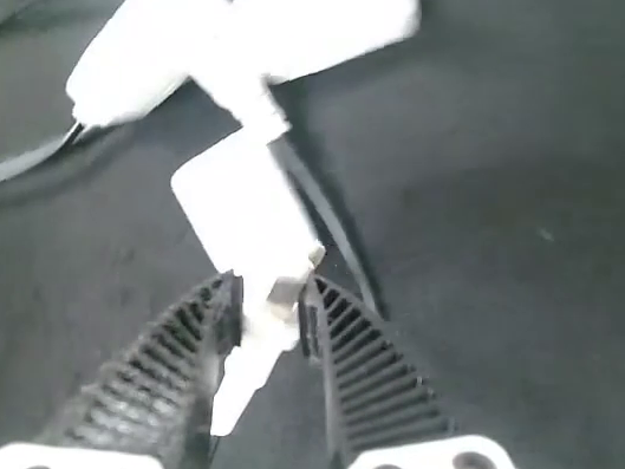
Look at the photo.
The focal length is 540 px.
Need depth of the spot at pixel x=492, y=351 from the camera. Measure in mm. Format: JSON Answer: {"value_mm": 168}
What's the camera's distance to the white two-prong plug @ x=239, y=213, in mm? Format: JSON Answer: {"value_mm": 166}
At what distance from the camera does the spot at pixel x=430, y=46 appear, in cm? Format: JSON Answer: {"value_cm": 17.1}
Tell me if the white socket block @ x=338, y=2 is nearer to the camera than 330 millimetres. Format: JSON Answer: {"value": true}
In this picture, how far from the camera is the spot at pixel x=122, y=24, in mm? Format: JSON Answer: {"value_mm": 156}
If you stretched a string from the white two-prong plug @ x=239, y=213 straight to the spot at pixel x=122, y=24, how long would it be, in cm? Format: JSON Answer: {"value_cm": 6.5}
